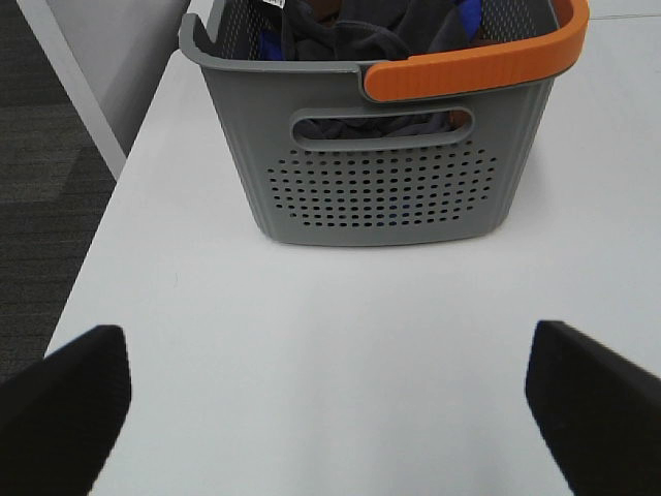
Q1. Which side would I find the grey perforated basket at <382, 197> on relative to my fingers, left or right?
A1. Right

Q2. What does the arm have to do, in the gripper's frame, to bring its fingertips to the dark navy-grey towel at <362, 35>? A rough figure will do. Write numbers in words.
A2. One inch right; three inches up; sixteen inches forward

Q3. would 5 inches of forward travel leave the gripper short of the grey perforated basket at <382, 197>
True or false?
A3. True

